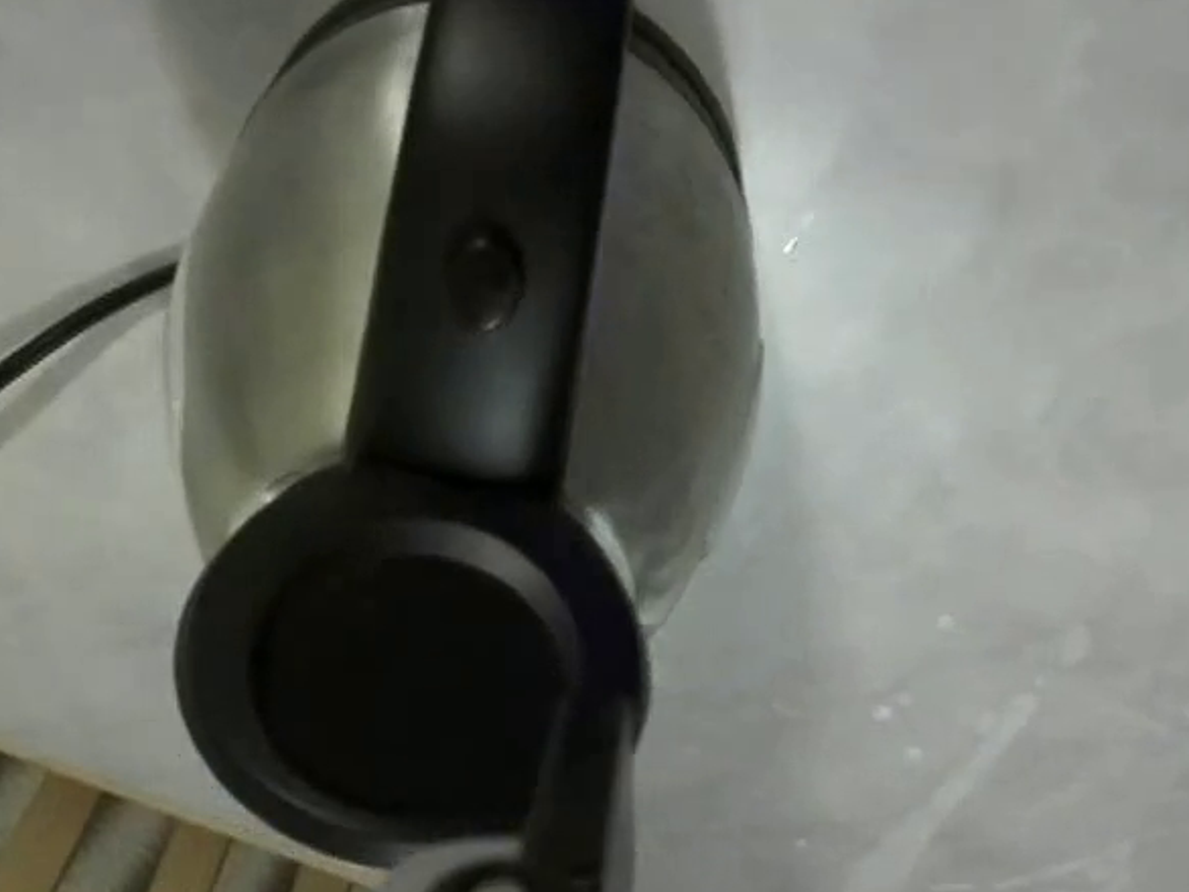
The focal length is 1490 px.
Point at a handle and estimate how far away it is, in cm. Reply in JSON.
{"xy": [463, 406], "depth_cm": 27.9}
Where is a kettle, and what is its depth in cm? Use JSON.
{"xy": [463, 309], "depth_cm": 27.3}
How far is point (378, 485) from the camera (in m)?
0.28
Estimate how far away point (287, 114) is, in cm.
35.7
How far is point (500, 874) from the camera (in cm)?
11.7
